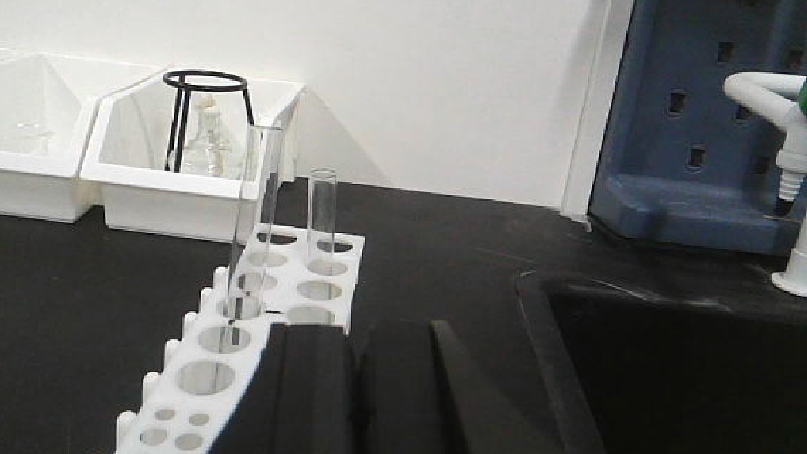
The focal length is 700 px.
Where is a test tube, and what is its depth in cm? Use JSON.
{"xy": [249, 258], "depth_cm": 33.8}
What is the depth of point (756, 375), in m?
0.618
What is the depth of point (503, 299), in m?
0.586
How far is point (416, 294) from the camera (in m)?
0.578
